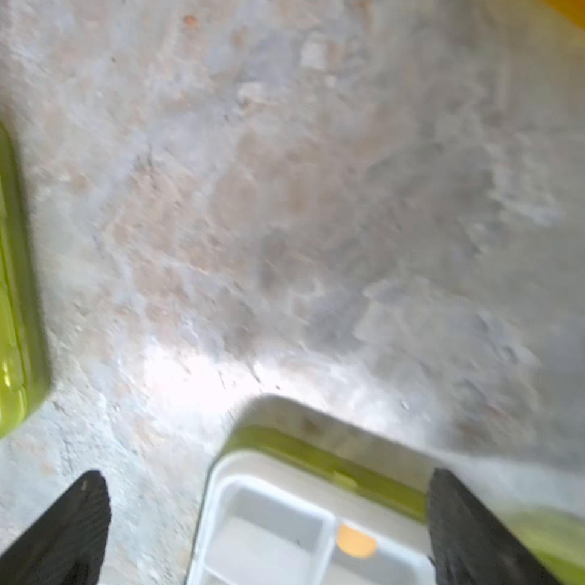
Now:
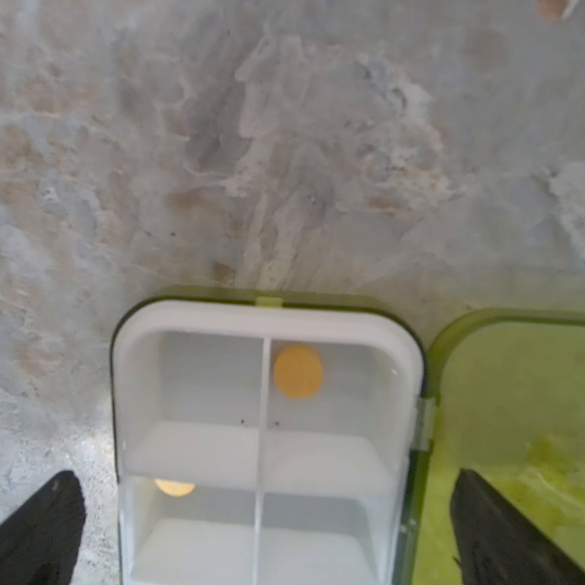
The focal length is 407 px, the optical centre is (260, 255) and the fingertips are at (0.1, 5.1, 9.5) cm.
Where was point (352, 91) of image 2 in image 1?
[465, 336]
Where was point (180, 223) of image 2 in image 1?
[285, 382]
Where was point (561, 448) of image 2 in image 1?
out of view
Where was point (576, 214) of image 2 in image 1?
out of view
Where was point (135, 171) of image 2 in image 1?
[259, 332]
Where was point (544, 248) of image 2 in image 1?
out of view
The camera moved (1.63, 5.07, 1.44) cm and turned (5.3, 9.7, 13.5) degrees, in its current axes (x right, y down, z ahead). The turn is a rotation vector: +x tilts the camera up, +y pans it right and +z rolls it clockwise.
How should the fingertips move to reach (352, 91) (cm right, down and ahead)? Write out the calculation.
In image 1: (465, 336)
Lens distortion: small
Without the rotation = (465, 336) rotated by (-5.3, -9.7, -13.5) degrees = (404, 328)
Shift in y = 328 − 91 = 237 px
Pixels from centre = 328 − 255 = 73 px
Depth = (focal length × move down − pixels from centre × move ahead) ÷ shift = (407 × 5.07 − 73 × 1.44) ÷ 237 = (2063.49 − 105.12) ÷ 237 = 1958.37 ÷ 237 = 8.3 cm
Right of the camera ≈ 1.9 cm
Down from the camera ≈ -3.1 cm
Offset = (right, down, depth) − fingertips = (1.9, -3.1, 8.3) − (0.1, 5.1, 9.5) = (1.8, -8.2, -1.2) cm
If I closed now, would that point be between the fingertips? no
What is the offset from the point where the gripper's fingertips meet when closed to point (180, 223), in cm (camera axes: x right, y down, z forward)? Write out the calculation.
In image 1: (285, 382)
Lens distortion: small
Without the rotation = (285, 382) rotated by (-5.3, -9.7, -13.5) degrees = (251, 422)
Shift in y = 422 − 223 = 199 px
Pixels from centre = 422 − 255 = 167 px
Depth = (focal length × move down − pixels from centre × move ahead) ÷ shift = (407 × 5.07 − 167 × 1.44) ÷ 199 = (2063.49 − 240.48) ÷ 199 = 1823.01 ÷ 199 = 9.2 cm
Right of the camera = (x − centre x) × depth ÷ focal length = (180 − 260) × 9.2 ÷ 407 = -1.8 cm
Down from the camera = (y − centre y) × depth ÷ focal length = (223 − 255) × 9.2 ÷ 407 = -0.7 cm
Offset = (right, down, depth) − fingertips = (-1.8, -0.7, 9.2) − (0.1, 5.1, 9.5) = (-1.9, -5.8, -0.3) cm
If I closed now, would that point be between the fingertips? no
